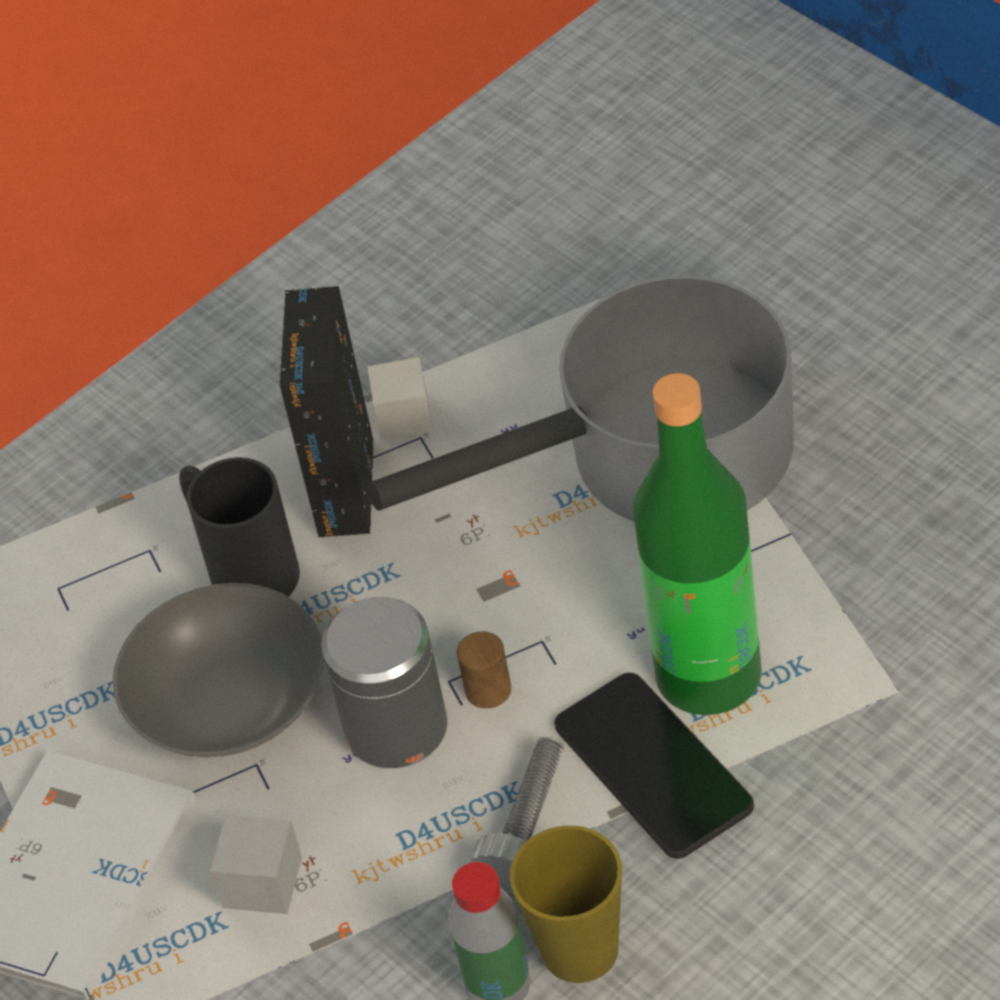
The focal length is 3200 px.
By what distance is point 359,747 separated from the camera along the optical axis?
88.37 inches

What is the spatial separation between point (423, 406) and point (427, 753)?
30.9 cm

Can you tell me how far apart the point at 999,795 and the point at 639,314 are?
477mm

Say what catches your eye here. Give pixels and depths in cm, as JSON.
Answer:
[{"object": "book", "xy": [79, 868], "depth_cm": 222.0}, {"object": "cylinder", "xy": [484, 669], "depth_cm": 224.3}]

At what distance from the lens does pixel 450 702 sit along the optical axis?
2.288m

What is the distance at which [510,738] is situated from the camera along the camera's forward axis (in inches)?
89.02

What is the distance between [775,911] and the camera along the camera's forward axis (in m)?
2.146

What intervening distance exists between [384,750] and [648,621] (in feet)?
0.673

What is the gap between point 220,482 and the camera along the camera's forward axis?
7.683 feet

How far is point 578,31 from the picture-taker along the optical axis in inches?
107.44

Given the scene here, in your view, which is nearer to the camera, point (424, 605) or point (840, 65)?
point (424, 605)

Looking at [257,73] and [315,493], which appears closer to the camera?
[315,493]

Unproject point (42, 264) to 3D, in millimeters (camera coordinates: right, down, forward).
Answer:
(-501, -258, 3512)

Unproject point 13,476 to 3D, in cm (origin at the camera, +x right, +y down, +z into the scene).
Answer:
(-37.6, -1.8, 247.8)

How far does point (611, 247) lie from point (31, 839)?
0.685 metres

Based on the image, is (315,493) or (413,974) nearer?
(413,974)

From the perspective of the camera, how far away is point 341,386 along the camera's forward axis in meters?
2.299

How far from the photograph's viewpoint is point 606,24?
2730 millimetres
